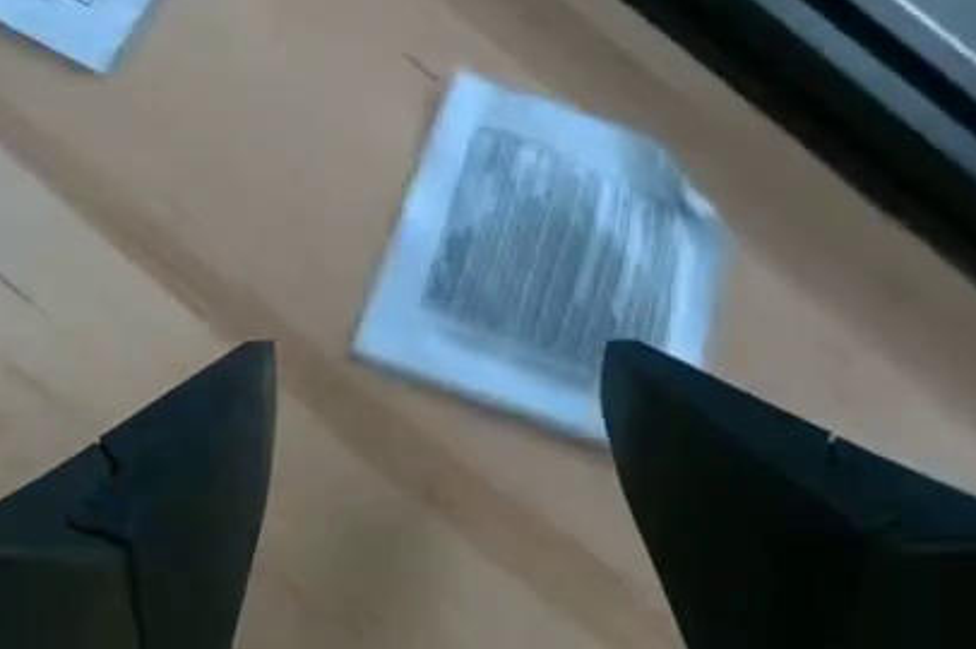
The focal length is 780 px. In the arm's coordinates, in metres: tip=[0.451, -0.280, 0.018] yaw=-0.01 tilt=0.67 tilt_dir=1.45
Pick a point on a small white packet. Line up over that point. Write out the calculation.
Small white packet: pixel (558, 246)
Spot straight below the gripper: (434, 384)
Offset right in the picture ≈ 0.023 m
Offset up in the picture ≈ 0.024 m
Picture right, in the arm's axes = (cos(yaw), sin(yaw)) = (cos(-0.01), sin(-0.01)) = (1.000, -0.010)
Picture up, in the arm's axes = (-sin(yaw), cos(yaw)) = (0.010, 1.000)
Move = offset right · picture right + offset up · picture up = 0.023 · (1.000, -0.010) + 0.024 · (0.010, 1.000) = (0.023, 0.024) m
New position = tip + move = (0.451, -0.280) + (0.023, 0.024) = (0.474, -0.256) m
Length of the move = √(0.023² + 0.024²) = 0.033 m
Lined up before the move (within 0.02 m)? 0.033 ≥ 0.02, so no
